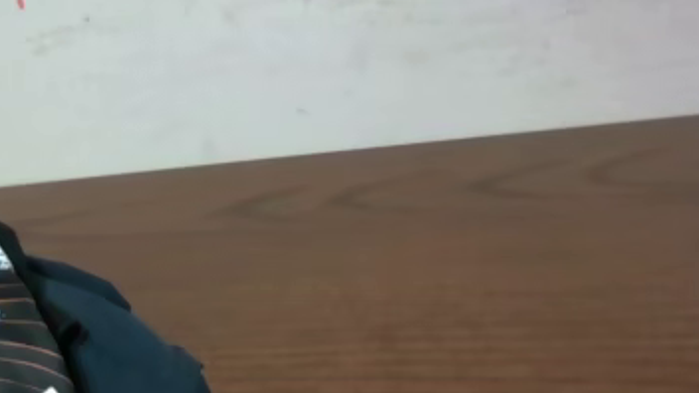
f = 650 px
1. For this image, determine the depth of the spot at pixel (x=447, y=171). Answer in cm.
approximately 57.2 cm
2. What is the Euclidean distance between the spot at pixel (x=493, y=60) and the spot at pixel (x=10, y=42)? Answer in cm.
approximately 42.6 cm
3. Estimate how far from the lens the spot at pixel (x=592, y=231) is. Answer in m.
approximately 0.479 m
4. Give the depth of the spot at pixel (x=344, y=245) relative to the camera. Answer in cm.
approximately 46.9 cm
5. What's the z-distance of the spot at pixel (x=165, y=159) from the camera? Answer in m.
approximately 0.606 m
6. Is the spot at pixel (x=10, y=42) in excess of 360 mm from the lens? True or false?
true
